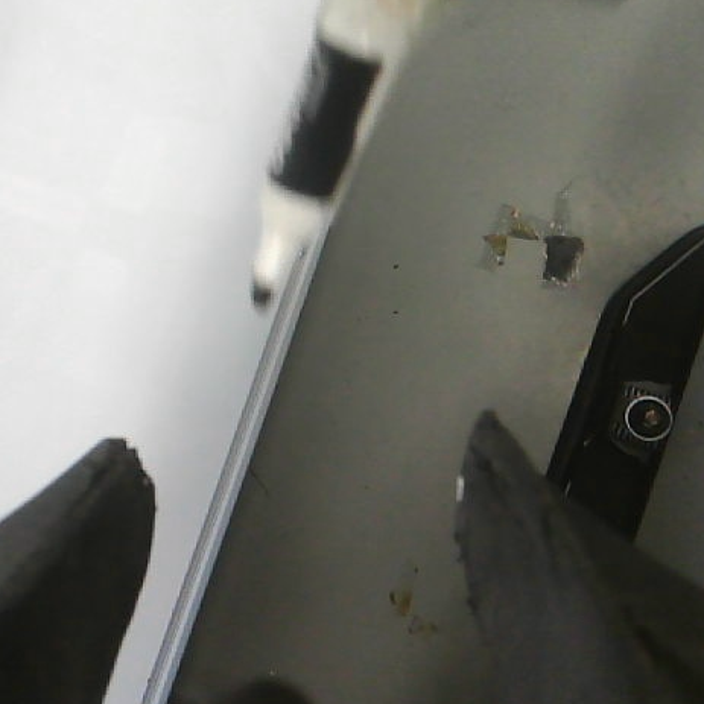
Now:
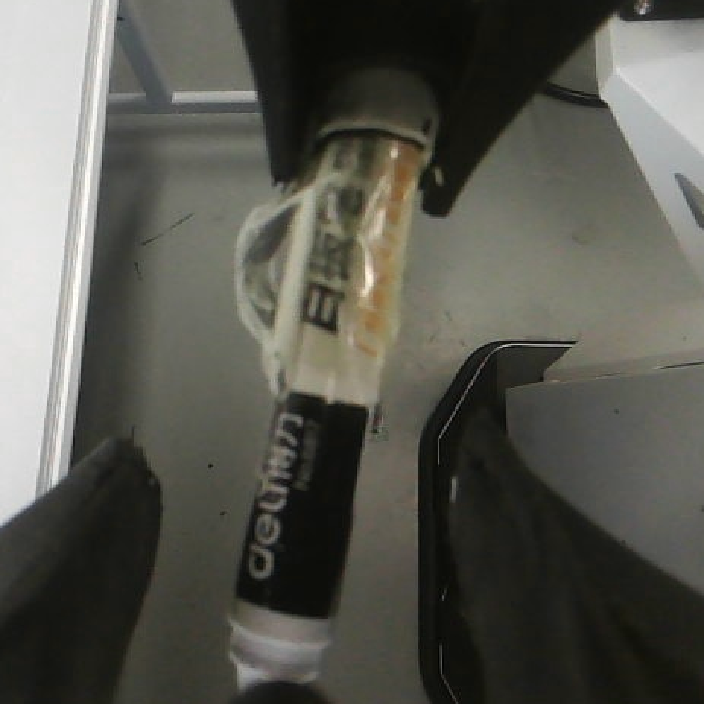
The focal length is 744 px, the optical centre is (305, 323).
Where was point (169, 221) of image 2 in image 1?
hidden
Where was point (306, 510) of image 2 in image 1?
moved
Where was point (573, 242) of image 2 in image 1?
out of view
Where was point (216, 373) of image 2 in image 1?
[421, 182]
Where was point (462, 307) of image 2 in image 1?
[701, 178]
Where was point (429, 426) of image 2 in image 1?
[623, 289]
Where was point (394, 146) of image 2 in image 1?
moved
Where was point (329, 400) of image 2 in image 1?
moved
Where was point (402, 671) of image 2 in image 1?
hidden
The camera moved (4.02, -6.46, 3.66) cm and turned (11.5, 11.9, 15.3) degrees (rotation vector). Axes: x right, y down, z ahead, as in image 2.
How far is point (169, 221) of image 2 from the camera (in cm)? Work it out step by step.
Same point in image 1: hidden, so can't triangulate
Estimated depth: about 116.6 cm
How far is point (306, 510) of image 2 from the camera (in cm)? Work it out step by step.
Same point in image 1: it moved, so can't triangulate
Estimated depth: about 11.1 cm
